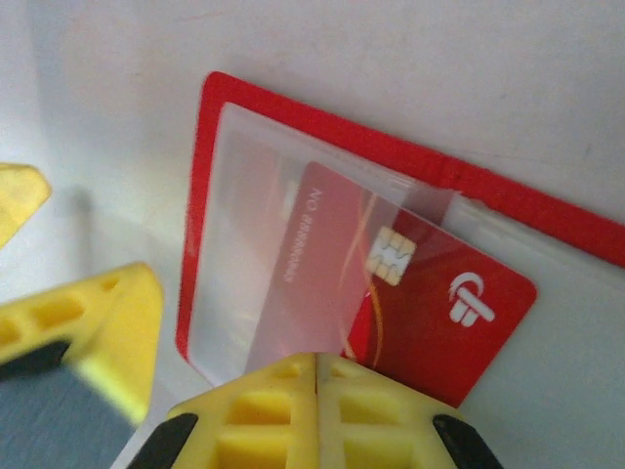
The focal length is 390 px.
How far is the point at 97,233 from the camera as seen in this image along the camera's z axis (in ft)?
0.631

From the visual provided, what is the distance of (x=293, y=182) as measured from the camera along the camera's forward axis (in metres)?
0.104

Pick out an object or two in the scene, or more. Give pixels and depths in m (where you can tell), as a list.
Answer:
- clear pocket (255,245)
- card holder (294,119): 0.100 m

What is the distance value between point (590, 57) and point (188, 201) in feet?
0.383

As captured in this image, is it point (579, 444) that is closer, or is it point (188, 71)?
point (579, 444)

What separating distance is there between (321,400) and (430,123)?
0.194ft

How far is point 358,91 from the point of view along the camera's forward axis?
0.293ft

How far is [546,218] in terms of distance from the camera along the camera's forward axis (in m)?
0.070

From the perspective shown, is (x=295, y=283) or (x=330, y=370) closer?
(x=330, y=370)

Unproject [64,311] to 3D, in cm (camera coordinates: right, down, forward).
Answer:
(-6.1, 1.9, 9.4)

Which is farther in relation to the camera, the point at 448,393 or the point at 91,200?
the point at 91,200

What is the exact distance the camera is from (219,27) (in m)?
0.113

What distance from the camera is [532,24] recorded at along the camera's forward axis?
66 mm

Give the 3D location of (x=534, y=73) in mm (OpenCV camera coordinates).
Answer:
(40, -29, 68)

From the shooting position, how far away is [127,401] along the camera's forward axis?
9.3 cm

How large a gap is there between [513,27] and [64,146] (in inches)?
8.17

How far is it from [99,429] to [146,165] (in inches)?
3.83

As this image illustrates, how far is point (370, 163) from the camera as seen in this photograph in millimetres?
88
